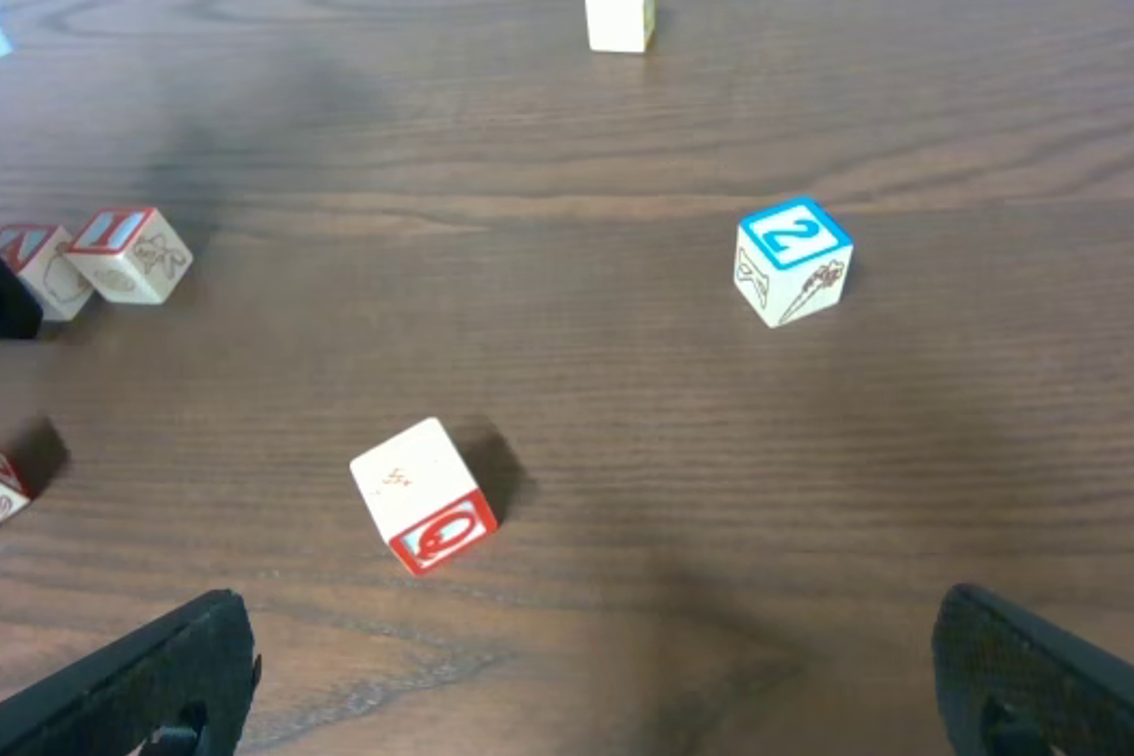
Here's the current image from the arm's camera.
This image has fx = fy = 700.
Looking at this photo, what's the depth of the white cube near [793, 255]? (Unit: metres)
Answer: 0.24
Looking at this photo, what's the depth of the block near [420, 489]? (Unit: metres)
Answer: 0.21
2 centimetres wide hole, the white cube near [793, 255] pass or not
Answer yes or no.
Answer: no
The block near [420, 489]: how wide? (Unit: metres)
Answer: 0.03
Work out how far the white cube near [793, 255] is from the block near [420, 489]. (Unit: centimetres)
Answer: 14
